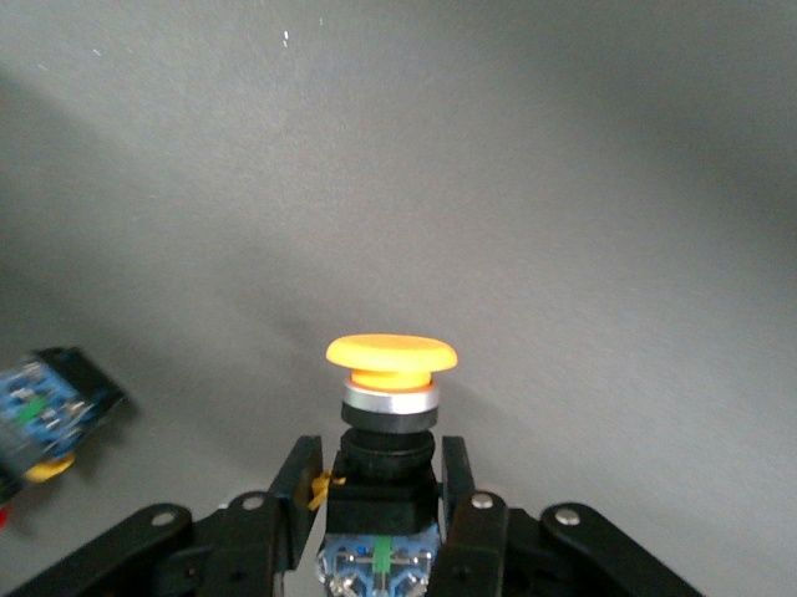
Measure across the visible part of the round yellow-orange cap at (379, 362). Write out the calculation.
True size ≈ 3.7 cm
Endpoints: (333, 362), (456, 362)
Apparent size = 456 - 333 = 123 px
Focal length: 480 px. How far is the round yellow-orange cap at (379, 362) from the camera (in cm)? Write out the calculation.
Depth = focal length * true size / apparent size = 480 * 3.7 / 123 = 14.4 cm
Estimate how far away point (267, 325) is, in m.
0.216
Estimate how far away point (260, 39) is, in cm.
21.5
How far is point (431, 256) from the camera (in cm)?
21.8
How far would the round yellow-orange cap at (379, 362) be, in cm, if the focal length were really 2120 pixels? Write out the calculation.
Depth = focal length * true size / apparent size = 2120 * 3.7 / 123 = 63.8 cm
